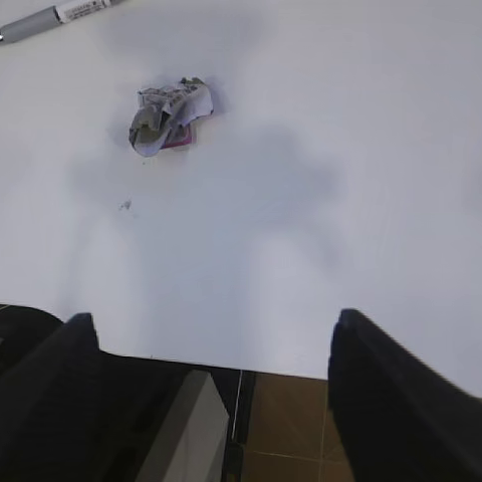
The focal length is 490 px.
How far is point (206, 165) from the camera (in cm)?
31.6
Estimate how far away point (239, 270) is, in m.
0.31
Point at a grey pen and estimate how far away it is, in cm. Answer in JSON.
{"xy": [51, 17], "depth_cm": 31.9}
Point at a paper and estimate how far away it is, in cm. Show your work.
Location: (170, 107)
Endpoints: (129, 128), (211, 102)
Size in the image = √((211 - 129)² + (128 - 102)²) = 86 px
True size ≈ 5.2 cm
Distance = focal length × true size / size in the image = 490 × 5.2 / 86 = 29.6 cm
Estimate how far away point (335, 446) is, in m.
1.02
